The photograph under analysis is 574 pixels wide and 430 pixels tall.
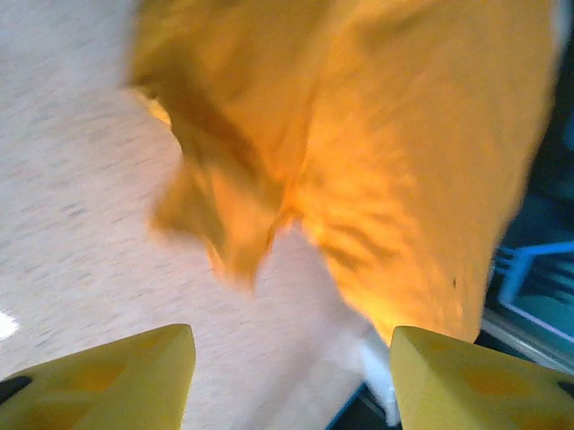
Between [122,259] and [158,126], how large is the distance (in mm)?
98

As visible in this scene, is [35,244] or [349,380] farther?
[349,380]

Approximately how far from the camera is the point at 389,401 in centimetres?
75.1

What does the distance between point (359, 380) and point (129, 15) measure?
812 millimetres

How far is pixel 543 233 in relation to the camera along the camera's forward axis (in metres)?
0.65

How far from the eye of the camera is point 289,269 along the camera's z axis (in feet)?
1.32

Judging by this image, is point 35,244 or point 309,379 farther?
point 309,379

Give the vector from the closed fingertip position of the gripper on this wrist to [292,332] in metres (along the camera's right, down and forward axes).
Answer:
(0.007, 0.126, 0.380)

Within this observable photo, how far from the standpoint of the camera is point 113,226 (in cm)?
23.4

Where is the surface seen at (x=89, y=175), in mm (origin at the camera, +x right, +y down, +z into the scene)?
(-120, -24, 210)

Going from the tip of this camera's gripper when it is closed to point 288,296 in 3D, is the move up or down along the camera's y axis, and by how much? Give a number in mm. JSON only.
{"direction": "down", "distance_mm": 67}

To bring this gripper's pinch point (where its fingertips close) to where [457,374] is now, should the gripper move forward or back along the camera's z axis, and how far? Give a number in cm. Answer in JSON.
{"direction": "back", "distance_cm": 2.7}

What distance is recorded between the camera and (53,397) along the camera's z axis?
5.8 cm

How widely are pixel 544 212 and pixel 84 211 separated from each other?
0.71 metres

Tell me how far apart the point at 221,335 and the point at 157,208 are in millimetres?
178

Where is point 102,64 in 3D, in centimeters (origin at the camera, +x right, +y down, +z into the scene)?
(-10.2, -8.3, 19.1)

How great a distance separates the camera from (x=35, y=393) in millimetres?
59

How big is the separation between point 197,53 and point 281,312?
31.1 cm

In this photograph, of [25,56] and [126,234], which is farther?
[126,234]

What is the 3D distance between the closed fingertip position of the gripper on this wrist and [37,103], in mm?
180

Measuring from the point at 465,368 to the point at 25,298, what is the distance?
0.25 meters

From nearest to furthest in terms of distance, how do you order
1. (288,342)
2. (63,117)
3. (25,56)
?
(25,56), (63,117), (288,342)

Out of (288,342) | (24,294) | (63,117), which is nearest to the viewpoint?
(63,117)

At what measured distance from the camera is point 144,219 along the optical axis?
0.25 m

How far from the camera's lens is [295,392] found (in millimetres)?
567

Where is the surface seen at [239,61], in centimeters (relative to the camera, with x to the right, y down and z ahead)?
(-3.2, -10.2, 23.2)

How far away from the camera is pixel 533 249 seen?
0.69m
